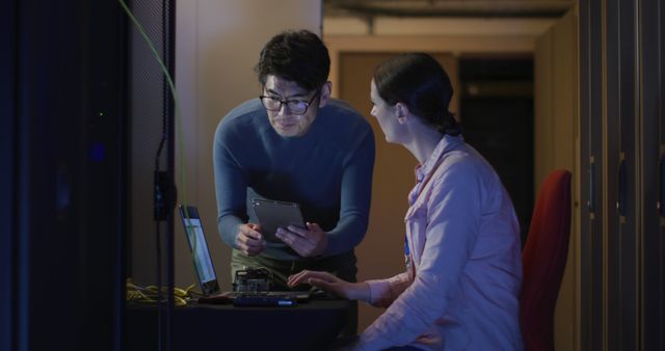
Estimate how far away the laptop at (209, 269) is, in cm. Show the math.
Edge pixels: (180, 215), (270, 292)
Real size ≈ 25.0 cm
Size in pixels = √((270 - 180)² + (292 - 215)²) = 118 px
Focal length ≈ 1400 px
Distance from the camera = focal length × real size / size in pixels = 1400 × 25.0 / 118 = 296.6 cm
